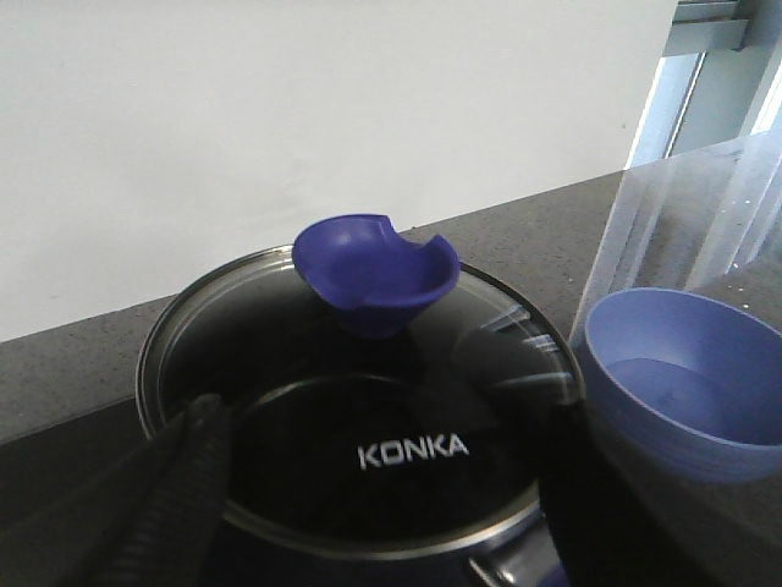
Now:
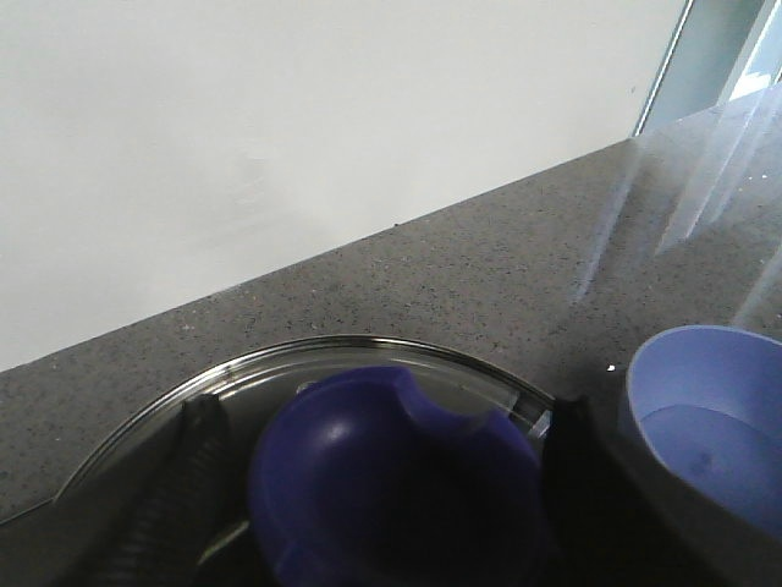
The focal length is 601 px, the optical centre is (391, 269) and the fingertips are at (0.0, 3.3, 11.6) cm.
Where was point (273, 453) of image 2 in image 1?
[305, 242]
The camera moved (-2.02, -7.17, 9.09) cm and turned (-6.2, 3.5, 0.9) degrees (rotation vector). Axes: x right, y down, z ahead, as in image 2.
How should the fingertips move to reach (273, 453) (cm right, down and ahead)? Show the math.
Same point in image 1: (305, 242)
Lens distortion: small
Without the rotation = (305, 242) rotated by (6.2, -3.5, -0.9) degrees = (265, 177)
Disparity in y = 177 - 453 = -276 px
Pixels from centre = 177 - 269 = -92 px
Depth = (focal length × move down - pixels from centre × move ahead) / disparity = (601 × (-7.17) - (-92) × 9.09) / (-276) = (-4309.17 - (-836.28)) / (-276) = -3472.89 / (-276) = 12.6 cm
Right of the camera = (x - centre x) × depth / focal length = (273 - 391) × 12.6 / 601 = -2.5 cm
Down from the camera = (y - centre y) × depth / focal length = (453 - 269) × 12.6 / 601 = 3.9 cm
Offset = (right, down, depth) - fingertips = (-2.5, 3.9, 12.6) - (0.0, 3.3, 11.6) = (-2.5, 0.6, 1.0) cm
Is that point where the fingertips would close? maybe
